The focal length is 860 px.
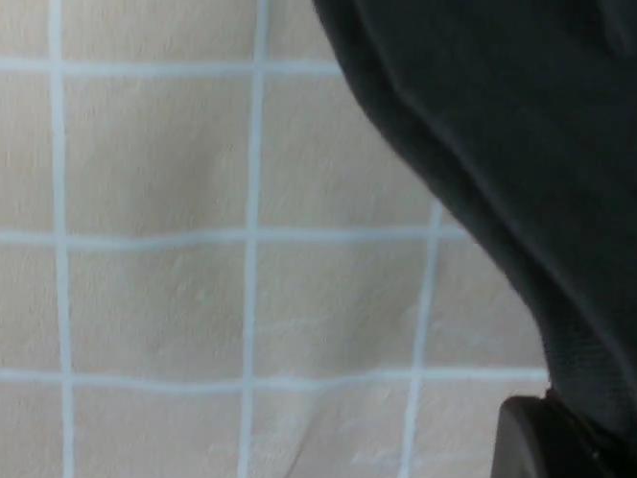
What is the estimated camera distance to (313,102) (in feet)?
0.708

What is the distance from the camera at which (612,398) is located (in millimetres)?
118

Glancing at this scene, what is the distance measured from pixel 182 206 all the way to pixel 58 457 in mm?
79

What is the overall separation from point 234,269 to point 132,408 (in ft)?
0.159

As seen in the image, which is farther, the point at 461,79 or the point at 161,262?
the point at 161,262

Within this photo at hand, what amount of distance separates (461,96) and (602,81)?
0.102 ft

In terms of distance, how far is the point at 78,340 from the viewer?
225 mm

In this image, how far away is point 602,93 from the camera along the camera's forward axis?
0.186 m

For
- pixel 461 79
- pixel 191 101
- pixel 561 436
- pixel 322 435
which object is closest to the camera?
pixel 561 436

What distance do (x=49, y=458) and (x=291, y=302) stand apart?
0.261 ft

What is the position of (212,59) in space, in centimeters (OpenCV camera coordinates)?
(-2.6, -4.4, 20.9)

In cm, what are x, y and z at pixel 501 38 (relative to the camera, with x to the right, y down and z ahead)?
(3.8, -4.2, 18.5)

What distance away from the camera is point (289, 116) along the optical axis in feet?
0.708

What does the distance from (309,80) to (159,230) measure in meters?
0.054

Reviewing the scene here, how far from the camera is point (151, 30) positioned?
0.670 ft

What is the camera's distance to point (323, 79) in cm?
21.4

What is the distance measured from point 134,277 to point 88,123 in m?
0.042

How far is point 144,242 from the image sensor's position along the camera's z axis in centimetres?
22.0

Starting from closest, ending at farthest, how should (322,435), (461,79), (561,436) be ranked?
(561,436) → (461,79) → (322,435)

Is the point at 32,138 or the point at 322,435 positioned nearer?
the point at 32,138

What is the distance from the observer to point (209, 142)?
21.5 cm

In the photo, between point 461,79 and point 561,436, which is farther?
point 461,79

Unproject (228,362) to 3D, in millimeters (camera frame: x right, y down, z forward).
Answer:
(-24, 34, 234)
